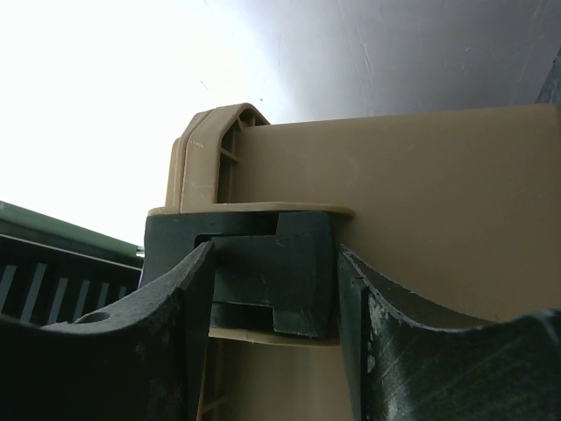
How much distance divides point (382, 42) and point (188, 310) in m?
0.21

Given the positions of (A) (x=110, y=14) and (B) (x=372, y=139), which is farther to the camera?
(A) (x=110, y=14)

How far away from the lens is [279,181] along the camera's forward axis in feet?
0.57

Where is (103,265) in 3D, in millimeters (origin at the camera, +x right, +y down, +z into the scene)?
(-1133, 345, 2207)

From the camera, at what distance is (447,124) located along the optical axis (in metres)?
0.15

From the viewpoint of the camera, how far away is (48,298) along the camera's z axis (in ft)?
6.40

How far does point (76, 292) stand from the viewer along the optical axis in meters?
2.12

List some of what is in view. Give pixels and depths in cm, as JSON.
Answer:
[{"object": "black plastic latch", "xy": [289, 289], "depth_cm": 13.6}]

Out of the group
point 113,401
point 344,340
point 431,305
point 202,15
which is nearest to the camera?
point 113,401

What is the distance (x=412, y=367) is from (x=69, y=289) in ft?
7.97

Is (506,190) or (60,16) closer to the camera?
(506,190)

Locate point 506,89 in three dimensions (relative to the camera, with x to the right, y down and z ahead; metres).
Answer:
(0.172, -0.093, 0.257)

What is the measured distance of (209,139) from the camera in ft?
0.56

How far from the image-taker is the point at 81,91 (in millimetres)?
316

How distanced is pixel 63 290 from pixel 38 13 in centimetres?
220.0

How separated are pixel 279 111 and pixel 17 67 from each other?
23.0cm

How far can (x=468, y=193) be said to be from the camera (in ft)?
0.48

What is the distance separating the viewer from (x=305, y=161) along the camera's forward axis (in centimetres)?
17.2
